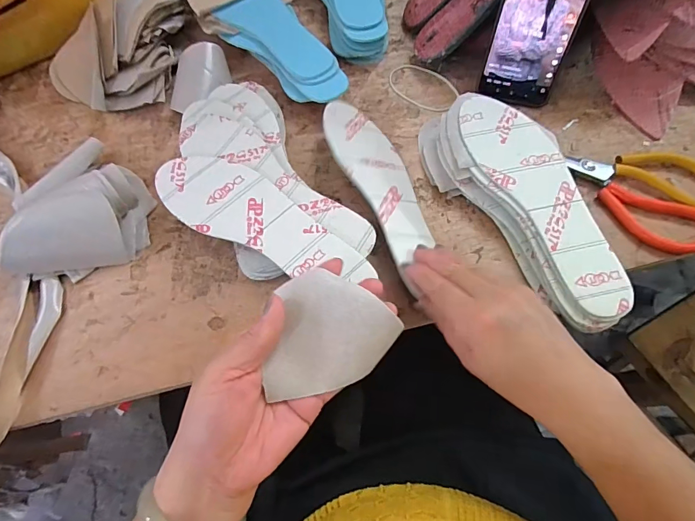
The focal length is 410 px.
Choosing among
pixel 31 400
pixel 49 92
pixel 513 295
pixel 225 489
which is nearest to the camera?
pixel 225 489

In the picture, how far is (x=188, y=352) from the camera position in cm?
35.1

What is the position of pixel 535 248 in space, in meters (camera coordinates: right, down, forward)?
(0.163, -0.010, 0.352)

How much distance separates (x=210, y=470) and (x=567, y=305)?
0.287m

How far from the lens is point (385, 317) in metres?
0.262

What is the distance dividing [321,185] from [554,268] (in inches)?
9.06

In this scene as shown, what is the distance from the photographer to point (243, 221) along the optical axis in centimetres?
35.9

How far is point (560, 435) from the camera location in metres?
0.269

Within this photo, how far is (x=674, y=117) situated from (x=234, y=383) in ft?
1.651

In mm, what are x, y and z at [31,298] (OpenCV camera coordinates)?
(-285, 35, 367)

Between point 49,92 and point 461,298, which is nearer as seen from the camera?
point 461,298

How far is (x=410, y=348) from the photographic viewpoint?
1.418ft

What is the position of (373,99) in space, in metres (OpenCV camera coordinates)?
(0.030, -0.184, 0.462)

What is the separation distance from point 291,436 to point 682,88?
0.519 metres

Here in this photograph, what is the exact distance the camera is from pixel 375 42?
0.476 metres

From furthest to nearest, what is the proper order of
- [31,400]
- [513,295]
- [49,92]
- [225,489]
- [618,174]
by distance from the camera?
[49,92] → [618,174] → [31,400] → [513,295] → [225,489]

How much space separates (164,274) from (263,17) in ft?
1.050

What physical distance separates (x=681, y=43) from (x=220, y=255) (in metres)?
0.512

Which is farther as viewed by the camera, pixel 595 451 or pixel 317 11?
pixel 317 11

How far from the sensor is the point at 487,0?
0.415 m

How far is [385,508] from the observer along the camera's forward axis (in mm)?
298

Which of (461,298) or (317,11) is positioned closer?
(461,298)

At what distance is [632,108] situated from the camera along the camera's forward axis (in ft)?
1.425
